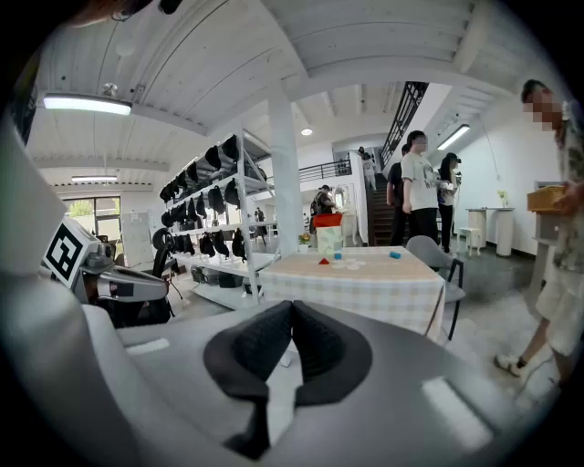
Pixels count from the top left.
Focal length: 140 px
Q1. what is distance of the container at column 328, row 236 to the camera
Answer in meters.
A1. 0.901 meters

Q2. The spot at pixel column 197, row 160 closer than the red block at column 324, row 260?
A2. no

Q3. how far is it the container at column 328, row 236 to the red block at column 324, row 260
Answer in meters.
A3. 0.217 meters

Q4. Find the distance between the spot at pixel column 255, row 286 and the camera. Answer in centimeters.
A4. 114.3 centimeters

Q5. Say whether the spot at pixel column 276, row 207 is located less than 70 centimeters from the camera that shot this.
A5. no

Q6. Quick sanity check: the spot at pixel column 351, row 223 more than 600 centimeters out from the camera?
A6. no

